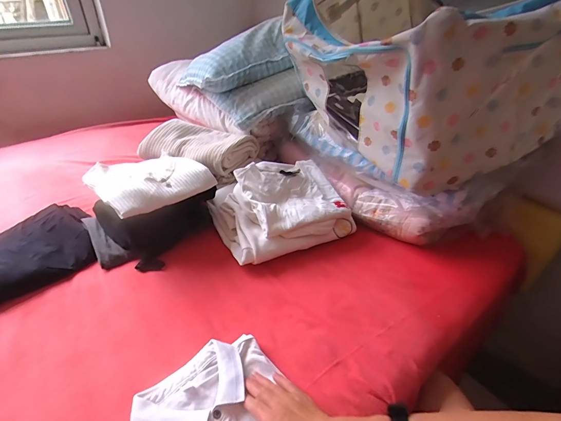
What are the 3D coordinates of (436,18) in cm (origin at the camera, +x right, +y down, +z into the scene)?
(24.2, -29.7, 48.8)

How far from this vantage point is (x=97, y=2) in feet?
4.029

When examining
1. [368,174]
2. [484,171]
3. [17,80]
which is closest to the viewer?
[484,171]

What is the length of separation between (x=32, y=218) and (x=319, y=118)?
772mm

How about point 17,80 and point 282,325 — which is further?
point 17,80

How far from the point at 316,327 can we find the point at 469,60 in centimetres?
54.5

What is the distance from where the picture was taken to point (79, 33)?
4.101 feet

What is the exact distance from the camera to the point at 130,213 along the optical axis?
0.601 m

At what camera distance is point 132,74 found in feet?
4.697

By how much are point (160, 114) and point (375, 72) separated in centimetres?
124.6

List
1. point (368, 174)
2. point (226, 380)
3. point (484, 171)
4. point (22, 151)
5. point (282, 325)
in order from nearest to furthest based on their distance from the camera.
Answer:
point (226, 380)
point (282, 325)
point (484, 171)
point (368, 174)
point (22, 151)

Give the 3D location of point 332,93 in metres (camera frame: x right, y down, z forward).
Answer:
(0.128, -0.287, 0.773)

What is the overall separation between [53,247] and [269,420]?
1.916 feet

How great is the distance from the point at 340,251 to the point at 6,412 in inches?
25.62

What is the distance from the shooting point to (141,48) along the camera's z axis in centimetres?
139.5

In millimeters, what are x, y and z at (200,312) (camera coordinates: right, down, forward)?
(-154, 197, 611)

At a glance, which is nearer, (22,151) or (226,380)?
(226,380)

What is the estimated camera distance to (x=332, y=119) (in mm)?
831

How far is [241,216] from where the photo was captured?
73.7 cm

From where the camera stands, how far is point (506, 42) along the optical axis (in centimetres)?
52.9

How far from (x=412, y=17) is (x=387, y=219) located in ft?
1.940

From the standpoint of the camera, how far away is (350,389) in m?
0.518

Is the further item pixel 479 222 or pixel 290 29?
pixel 479 222
